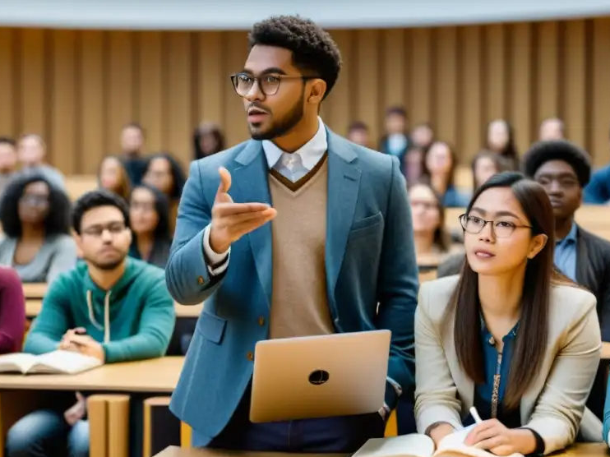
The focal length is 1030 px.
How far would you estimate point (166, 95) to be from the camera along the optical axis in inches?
402

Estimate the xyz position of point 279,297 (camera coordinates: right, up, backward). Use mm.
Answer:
(-51, -140, -2115)

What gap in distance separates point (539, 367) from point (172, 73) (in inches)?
329

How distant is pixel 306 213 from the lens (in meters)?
2.14

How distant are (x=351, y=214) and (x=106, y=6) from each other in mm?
6711

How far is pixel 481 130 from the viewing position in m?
9.77

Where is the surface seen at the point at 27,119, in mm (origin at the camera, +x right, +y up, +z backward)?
(-2672, 1050, -10019)

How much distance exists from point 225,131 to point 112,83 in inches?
47.2

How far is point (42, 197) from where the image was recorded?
4.91 m

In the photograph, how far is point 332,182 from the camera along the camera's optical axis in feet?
6.99

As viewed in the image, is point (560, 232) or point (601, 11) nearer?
point (560, 232)

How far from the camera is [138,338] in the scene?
3.39m

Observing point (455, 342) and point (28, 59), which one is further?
point (28, 59)

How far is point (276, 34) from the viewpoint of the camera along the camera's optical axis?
2.06m

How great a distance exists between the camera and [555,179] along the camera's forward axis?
352 cm

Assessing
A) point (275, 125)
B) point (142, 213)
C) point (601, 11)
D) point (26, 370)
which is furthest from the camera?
point (601, 11)

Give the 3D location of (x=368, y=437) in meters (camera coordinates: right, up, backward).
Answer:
(0.14, -0.45, -2.24)

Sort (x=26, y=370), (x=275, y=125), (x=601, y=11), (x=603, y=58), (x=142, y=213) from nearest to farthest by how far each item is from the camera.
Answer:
(x=275, y=125) → (x=26, y=370) → (x=142, y=213) → (x=601, y=11) → (x=603, y=58)

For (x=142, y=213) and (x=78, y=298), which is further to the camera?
(x=142, y=213)

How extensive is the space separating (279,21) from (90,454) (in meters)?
1.53

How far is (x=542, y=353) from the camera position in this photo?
2.24 meters

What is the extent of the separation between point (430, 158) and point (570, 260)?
369cm

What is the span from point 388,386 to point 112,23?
679cm
